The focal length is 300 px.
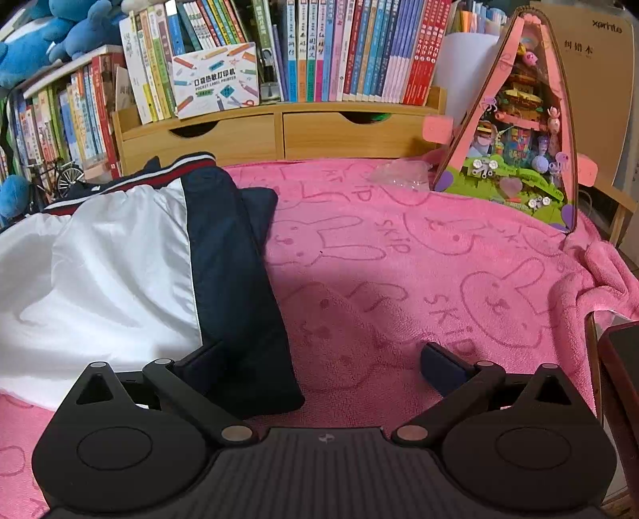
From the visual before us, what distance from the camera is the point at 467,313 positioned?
0.175 meters

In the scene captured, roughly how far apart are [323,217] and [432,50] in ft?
1.113

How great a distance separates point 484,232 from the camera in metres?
0.246

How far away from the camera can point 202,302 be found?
5.87 inches

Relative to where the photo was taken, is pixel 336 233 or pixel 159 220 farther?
pixel 336 233

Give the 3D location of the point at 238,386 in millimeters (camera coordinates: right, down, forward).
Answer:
(-39, 50, 124)

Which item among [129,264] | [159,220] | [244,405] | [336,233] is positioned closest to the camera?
[244,405]

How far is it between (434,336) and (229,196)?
184mm

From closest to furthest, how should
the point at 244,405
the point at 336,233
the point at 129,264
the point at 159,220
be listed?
1. the point at 244,405
2. the point at 129,264
3. the point at 159,220
4. the point at 336,233

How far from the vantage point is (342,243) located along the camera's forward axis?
235 mm

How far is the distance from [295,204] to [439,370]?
220mm

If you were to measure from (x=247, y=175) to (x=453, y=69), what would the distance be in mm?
332

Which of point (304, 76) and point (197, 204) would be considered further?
point (304, 76)

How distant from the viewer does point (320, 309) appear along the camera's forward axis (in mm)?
180

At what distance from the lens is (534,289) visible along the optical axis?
0.623 ft

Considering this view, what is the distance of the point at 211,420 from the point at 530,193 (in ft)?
1.123

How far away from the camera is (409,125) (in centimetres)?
37.9

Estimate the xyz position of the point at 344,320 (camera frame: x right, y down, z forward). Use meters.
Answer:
(0.011, 0.026, 0.173)

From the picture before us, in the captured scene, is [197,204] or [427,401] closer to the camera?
[427,401]

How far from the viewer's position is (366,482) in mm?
43

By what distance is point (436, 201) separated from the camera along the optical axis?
288 mm

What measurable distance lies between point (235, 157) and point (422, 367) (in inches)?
14.12

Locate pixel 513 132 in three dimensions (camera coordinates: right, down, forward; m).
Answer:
(0.197, -0.149, 0.241)
